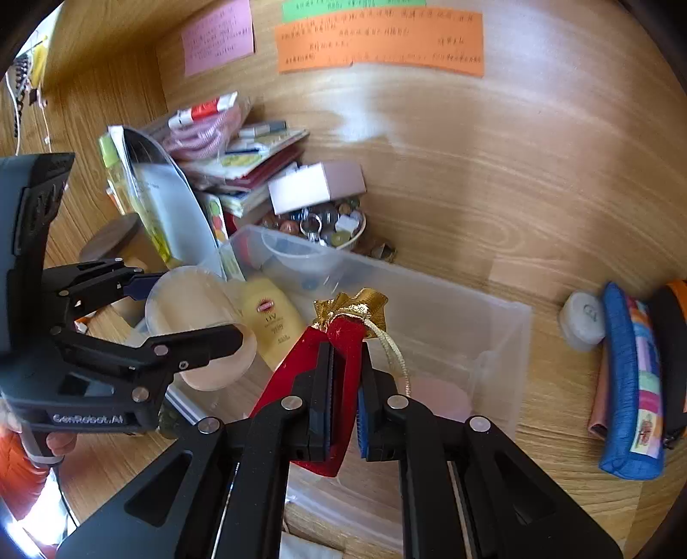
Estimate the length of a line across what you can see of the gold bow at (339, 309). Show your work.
True span ≈ 3.5 cm
Edge pixels: (315, 310), (383, 309)
Apparent span = √((383 - 315)² + (310 - 309)²) = 68 px
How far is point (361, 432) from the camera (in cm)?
7.4
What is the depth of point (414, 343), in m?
0.23
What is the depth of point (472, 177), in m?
0.21
